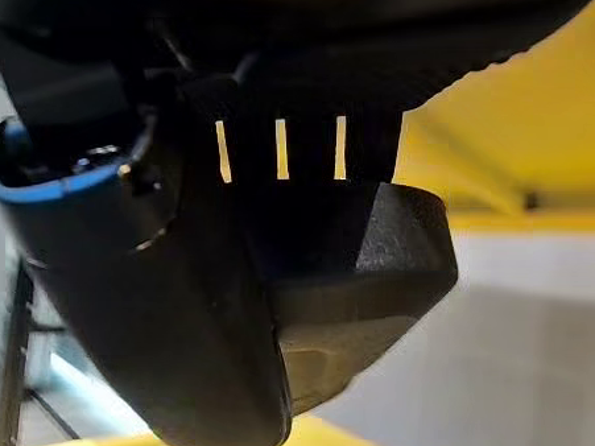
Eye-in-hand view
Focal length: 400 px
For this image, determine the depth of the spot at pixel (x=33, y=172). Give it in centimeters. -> 5.6 cm
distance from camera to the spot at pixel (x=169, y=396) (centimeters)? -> 7.0 cm
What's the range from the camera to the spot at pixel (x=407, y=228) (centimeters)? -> 7.9 cm
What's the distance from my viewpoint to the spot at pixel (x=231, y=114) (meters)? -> 0.072 m
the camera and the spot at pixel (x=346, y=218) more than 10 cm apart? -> no
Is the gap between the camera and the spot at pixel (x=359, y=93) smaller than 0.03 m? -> no
